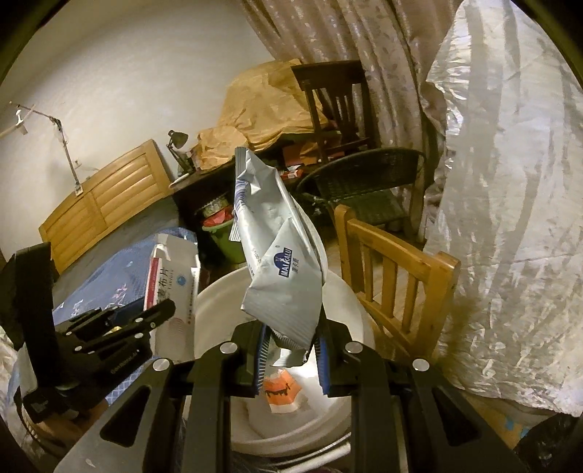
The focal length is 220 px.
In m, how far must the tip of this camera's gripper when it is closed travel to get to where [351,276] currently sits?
0.356

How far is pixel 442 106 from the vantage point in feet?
2.072

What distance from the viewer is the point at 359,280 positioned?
18.65 inches

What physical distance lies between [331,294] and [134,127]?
6.765 ft

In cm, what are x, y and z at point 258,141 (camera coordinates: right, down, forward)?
(-19.8, -63.9, 122.6)

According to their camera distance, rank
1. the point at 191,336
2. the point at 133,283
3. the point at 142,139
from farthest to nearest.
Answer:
the point at 142,139 → the point at 133,283 → the point at 191,336

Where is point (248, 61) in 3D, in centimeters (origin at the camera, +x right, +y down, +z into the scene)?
(-39.9, -173.9, 151.1)

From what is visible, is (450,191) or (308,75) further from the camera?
(308,75)

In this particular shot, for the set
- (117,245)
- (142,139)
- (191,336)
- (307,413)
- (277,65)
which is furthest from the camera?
(142,139)

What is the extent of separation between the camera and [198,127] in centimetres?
161.6

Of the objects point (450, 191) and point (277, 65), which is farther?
point (277, 65)

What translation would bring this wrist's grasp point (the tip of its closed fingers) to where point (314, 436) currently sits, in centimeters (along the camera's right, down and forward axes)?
(1.8, 11.9, 0.6)

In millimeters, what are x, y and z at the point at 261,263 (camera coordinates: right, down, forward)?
(-13, 7, 97)

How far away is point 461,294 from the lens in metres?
0.298

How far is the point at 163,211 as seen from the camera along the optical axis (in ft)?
3.972

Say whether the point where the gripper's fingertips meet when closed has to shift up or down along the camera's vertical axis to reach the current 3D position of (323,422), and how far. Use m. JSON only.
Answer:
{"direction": "down", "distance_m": 0.102}

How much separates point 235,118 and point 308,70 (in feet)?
2.709

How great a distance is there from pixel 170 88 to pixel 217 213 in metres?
1.329

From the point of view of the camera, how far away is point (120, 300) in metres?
0.438

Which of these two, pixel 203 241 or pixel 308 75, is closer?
pixel 308 75

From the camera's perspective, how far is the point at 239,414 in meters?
0.281

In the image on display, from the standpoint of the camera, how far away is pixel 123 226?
141.5cm

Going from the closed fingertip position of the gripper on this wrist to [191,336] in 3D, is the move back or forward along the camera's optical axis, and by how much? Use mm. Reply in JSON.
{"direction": "forward", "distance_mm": 80}

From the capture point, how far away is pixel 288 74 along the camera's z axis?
3.833 ft

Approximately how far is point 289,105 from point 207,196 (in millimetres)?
743

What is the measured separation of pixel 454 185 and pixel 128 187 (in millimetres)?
2052

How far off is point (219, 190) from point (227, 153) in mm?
240
